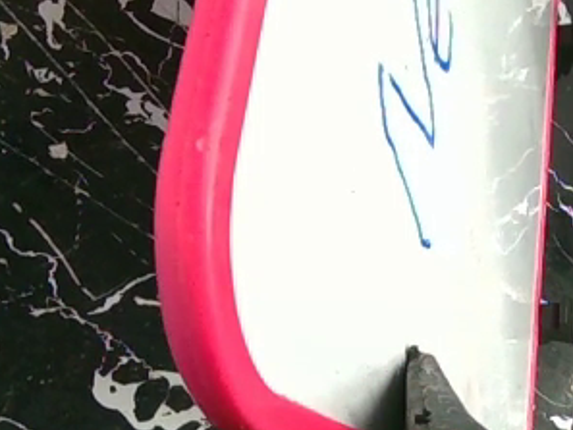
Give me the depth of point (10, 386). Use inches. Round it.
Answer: 10 inches.
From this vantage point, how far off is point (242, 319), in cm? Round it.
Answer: 8 centimetres.
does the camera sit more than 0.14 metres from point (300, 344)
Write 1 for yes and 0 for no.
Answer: 0
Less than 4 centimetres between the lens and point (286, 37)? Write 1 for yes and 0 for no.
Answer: 0
